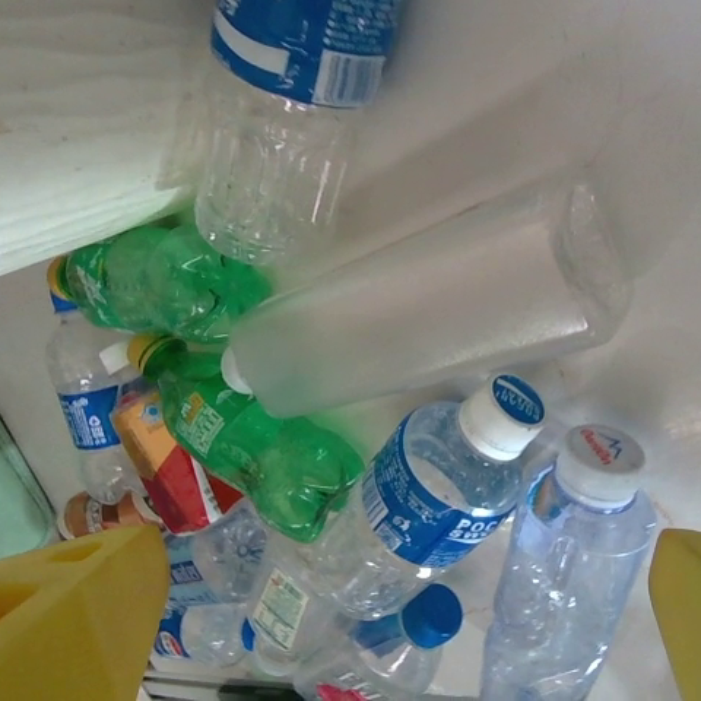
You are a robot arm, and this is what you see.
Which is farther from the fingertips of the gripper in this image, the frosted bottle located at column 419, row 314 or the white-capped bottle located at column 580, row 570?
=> white-capped bottle
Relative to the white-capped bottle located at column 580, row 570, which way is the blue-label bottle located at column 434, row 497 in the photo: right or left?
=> left
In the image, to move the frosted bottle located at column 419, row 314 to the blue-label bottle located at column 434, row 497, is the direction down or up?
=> down
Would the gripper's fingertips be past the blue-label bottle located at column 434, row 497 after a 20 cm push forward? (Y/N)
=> Y
